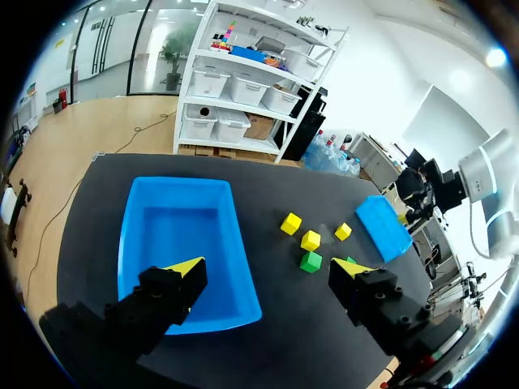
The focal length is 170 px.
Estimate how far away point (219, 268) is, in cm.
25.2
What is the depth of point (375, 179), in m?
2.624
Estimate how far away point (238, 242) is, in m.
0.229
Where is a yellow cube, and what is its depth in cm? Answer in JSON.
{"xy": [310, 242], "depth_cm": 33.6}
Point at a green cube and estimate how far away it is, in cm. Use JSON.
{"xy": [310, 263], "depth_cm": 29.9}
